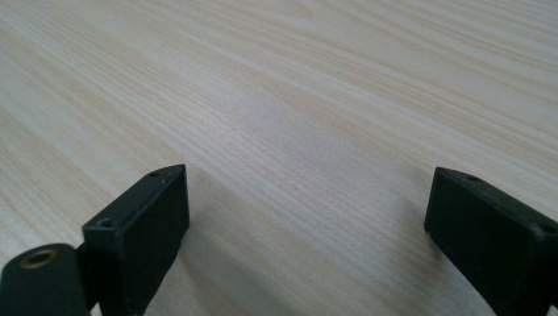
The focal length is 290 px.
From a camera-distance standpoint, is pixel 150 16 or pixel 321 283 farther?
pixel 150 16

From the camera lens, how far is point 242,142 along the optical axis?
4.69 inches

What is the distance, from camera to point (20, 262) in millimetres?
48

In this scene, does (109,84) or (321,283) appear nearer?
(321,283)

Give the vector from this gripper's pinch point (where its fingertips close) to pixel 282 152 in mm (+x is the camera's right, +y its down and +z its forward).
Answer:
(-7, -9, 5)

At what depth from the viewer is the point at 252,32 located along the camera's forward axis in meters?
0.151

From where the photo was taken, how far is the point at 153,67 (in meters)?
0.140

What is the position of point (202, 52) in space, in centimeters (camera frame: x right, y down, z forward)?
(-3.9, -5.3, 14.4)

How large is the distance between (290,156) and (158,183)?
58 millimetres

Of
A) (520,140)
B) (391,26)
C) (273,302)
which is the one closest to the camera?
(273,302)

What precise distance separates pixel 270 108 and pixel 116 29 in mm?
99

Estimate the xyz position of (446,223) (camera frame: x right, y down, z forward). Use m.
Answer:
(0.047, 0.018, 0.079)

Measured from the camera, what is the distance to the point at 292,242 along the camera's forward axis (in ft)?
0.329

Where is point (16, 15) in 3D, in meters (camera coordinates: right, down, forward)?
(-0.146, -0.079, 0.159)

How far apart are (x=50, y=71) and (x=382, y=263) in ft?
0.563

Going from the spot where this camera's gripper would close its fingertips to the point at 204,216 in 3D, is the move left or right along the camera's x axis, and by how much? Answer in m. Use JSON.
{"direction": "left", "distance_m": 0.036}

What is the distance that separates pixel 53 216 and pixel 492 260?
0.138 metres

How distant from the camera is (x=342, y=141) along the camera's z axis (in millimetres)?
119

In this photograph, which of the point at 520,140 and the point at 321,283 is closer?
the point at 321,283

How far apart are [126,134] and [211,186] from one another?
0.045 metres

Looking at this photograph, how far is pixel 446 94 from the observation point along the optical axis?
130mm

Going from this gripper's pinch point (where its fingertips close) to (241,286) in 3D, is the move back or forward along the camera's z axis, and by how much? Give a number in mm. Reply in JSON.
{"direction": "back", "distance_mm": 18}

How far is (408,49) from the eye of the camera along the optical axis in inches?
5.65

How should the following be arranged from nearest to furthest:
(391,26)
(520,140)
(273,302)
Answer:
(273,302) → (520,140) → (391,26)

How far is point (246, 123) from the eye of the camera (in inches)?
4.87

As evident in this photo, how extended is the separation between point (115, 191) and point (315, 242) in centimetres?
7.8

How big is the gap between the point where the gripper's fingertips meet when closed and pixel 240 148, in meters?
0.027
